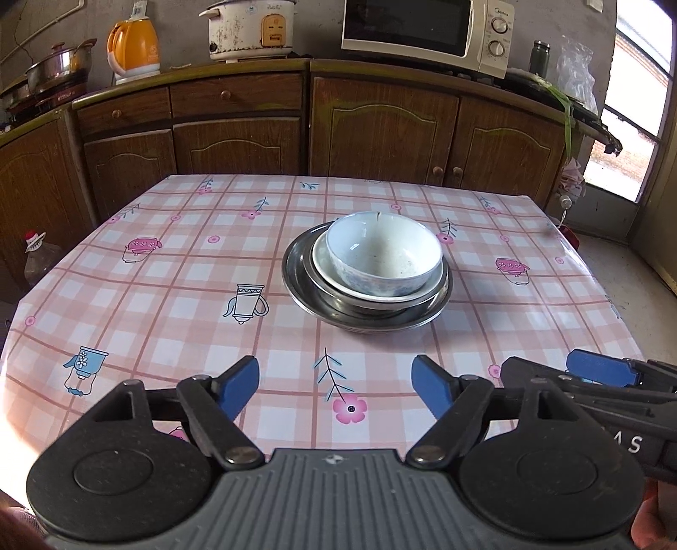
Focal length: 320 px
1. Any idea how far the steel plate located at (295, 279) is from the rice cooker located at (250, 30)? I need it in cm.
Roughly 77.6 cm.
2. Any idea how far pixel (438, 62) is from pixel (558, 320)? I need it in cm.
Roughly 70.0 cm.
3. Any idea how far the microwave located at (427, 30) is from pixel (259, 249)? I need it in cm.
Roughly 70.7 cm.
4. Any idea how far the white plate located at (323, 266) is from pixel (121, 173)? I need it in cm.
Roughly 85.9 cm.
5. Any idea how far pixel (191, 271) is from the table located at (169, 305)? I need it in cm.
Roughly 6.4 cm.
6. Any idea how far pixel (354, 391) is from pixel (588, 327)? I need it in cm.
Roughly 36.8 cm.
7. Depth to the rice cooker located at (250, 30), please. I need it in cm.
Its depth is about 63.1 cm.
